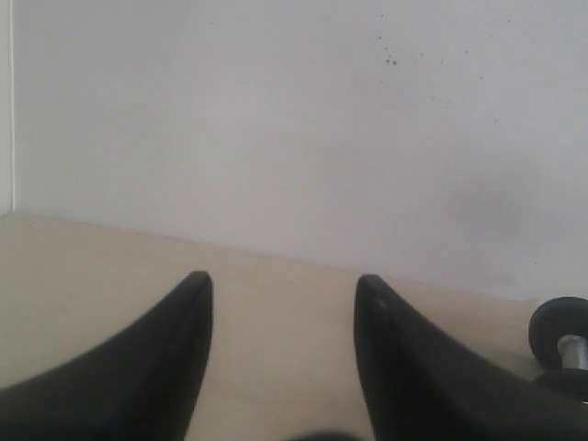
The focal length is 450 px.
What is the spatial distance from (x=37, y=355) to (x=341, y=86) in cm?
47.5

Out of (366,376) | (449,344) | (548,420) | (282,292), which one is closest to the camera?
(548,420)

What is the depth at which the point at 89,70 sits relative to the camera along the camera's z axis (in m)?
0.644

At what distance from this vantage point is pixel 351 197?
0.664 metres

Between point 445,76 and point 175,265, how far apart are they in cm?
44.9

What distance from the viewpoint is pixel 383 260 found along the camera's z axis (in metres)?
0.686

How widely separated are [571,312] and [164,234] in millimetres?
543

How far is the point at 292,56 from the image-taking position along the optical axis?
626mm

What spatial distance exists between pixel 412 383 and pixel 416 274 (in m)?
0.634

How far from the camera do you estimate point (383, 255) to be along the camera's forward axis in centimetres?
68.4

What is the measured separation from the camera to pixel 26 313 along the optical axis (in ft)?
1.549

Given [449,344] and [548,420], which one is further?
[449,344]

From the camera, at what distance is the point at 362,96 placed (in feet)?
2.073

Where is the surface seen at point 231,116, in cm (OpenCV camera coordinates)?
(-8.8, -12.0, 64.8)

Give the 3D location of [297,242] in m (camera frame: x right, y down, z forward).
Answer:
(0.008, 0.064, 0.685)

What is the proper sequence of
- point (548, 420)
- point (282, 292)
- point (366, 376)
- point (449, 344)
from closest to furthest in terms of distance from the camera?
point (548, 420), point (449, 344), point (366, 376), point (282, 292)

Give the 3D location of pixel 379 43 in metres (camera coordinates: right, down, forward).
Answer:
(0.119, -0.212, 0.616)

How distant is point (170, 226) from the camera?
0.692 metres

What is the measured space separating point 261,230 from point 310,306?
15.8 centimetres

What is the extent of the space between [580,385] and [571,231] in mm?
360

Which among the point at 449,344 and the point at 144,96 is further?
the point at 144,96

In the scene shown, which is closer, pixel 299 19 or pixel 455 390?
pixel 455 390

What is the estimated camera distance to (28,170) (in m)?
0.682
